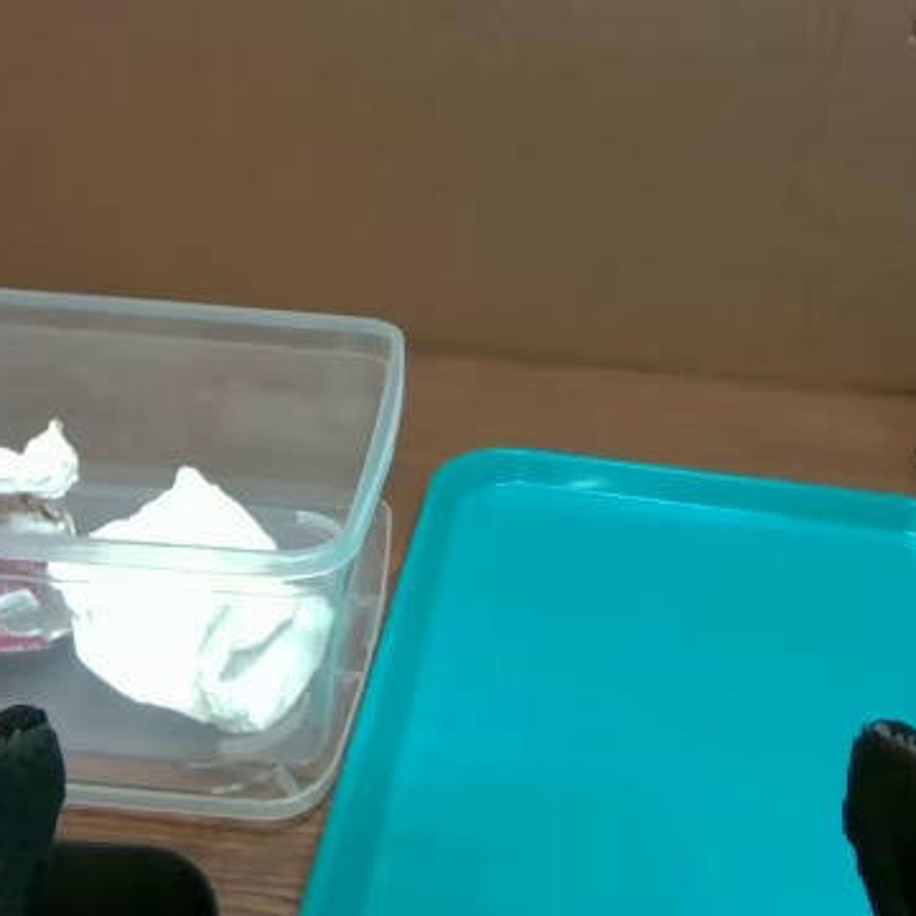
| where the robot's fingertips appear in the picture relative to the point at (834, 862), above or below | above |
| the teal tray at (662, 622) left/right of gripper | right |
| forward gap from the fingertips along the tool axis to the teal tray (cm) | 23.0 |
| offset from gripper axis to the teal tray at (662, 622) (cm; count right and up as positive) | [9.1, -15.5] |
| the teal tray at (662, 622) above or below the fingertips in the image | above |
